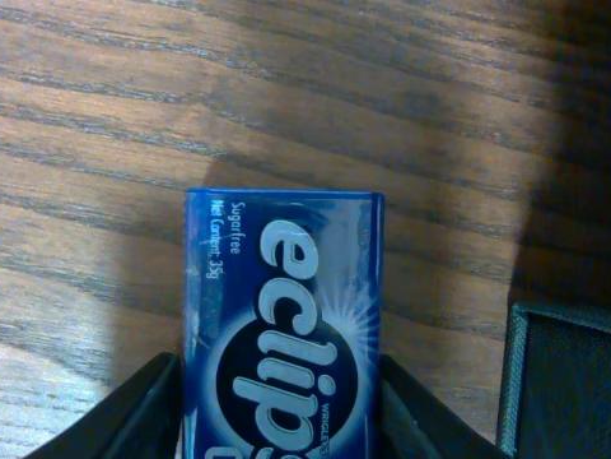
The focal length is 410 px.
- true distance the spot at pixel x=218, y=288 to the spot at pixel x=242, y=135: 4.1 centimeters.
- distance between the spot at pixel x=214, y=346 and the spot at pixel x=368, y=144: 6.0 centimeters.
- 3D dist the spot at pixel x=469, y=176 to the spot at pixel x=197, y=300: 7.3 centimeters.
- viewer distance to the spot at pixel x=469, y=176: 10.6 centimeters.
